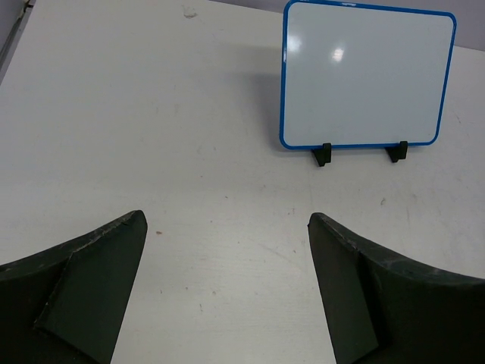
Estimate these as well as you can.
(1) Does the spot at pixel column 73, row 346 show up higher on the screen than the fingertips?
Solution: no
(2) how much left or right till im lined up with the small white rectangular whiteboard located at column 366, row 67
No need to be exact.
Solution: right by 20 cm
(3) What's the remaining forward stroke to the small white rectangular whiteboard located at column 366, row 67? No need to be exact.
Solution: around 35 cm
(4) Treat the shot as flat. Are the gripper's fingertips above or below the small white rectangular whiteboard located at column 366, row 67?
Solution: below
